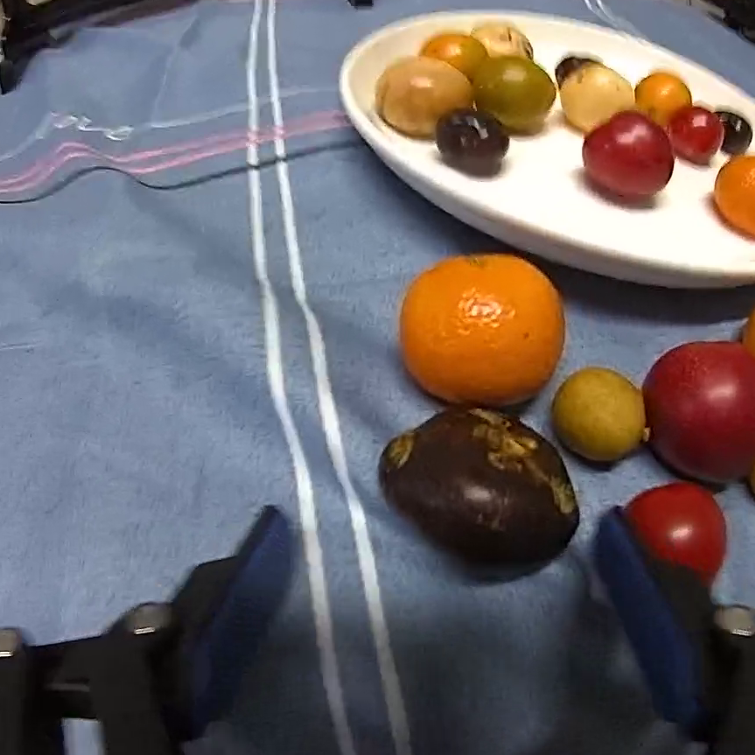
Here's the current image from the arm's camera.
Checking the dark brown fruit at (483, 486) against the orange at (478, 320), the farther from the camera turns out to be the orange.
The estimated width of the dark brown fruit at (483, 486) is 4.5 centimeters.
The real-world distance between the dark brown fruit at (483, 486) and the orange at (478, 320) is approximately 4.3 centimeters.
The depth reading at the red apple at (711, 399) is 12.9 centimeters.
